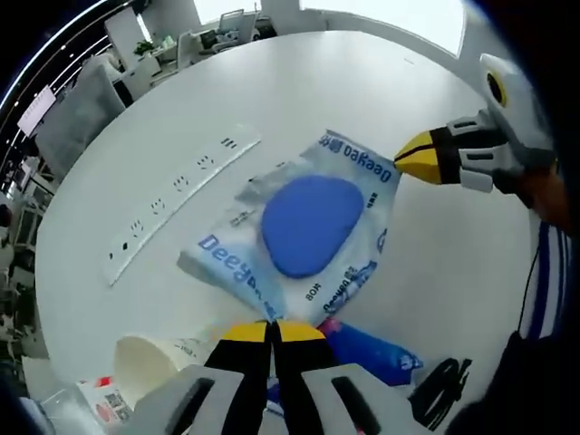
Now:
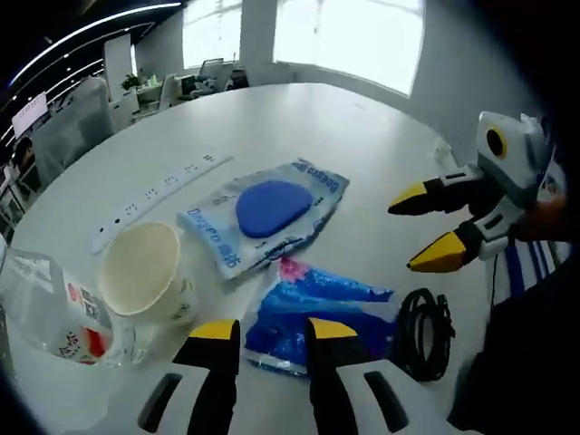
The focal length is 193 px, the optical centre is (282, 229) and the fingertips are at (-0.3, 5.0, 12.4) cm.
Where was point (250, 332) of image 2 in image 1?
[276, 390]
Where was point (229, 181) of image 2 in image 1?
[246, 185]
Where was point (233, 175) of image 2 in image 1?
[250, 175]
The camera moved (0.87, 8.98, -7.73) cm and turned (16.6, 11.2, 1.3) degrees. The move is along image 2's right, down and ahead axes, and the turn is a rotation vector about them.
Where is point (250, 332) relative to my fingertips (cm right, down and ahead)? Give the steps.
Match in image 1: (276, 390)
Lens distortion: too large to triangulate
Depth by eye: about 15.2 cm
Right of the camera: about -2.9 cm
Down from the camera: about 9.1 cm
Offset = (right, down, depth) - fingertips = (-2.9, 9.1, 15.2) - (-0.3, 5.0, 12.4) = (-2.6, 4.1, 2.8) cm
If I closed now, would that point be between the fingertips? no
